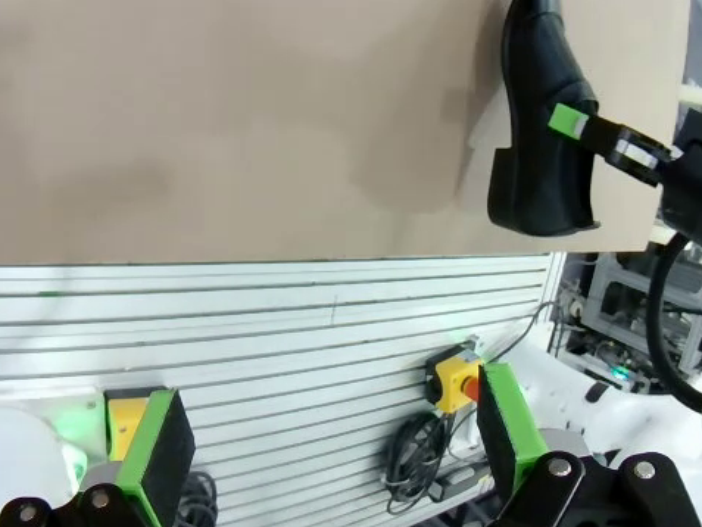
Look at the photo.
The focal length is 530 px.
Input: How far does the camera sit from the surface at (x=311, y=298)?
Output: 65.3 cm
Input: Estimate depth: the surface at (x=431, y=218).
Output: 53.1 cm
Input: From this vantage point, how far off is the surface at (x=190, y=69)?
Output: 34.5 cm
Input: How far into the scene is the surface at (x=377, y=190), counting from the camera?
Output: 47.8 cm
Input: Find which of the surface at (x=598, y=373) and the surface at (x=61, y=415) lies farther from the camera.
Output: the surface at (x=598, y=373)
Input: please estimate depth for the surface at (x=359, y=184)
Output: 46.3 cm
